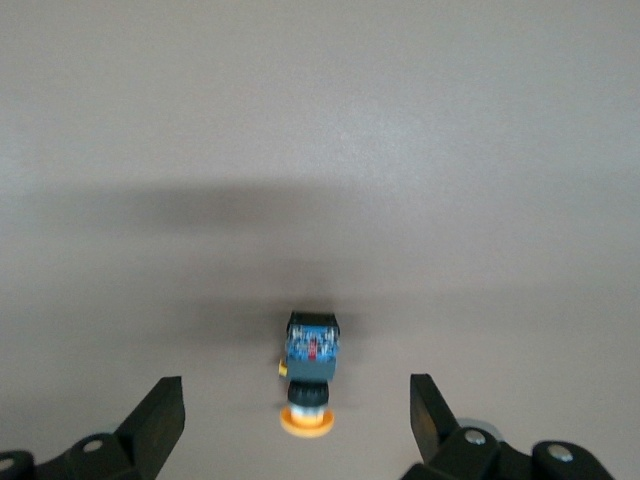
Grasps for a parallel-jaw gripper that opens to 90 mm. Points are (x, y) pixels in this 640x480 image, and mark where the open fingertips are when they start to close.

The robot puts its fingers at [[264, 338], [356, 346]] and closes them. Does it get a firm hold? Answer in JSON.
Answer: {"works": true}

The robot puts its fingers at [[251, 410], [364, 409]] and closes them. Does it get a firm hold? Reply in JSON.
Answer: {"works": true}

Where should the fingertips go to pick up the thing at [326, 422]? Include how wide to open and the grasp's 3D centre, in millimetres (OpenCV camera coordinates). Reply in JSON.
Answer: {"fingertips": [[265, 367], [346, 369]], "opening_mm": 57, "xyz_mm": [-12, 89, 270]}

